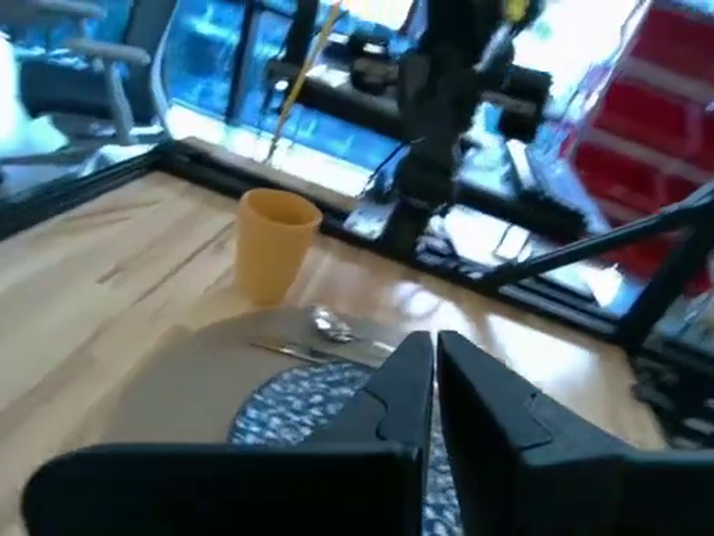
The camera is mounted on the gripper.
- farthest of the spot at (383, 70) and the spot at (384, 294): the spot at (384, 294)
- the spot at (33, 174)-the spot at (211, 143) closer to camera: the spot at (211, 143)
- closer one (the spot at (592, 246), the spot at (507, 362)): the spot at (507, 362)
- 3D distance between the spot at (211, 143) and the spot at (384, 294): 44.0 cm
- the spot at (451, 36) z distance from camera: 40.6 cm
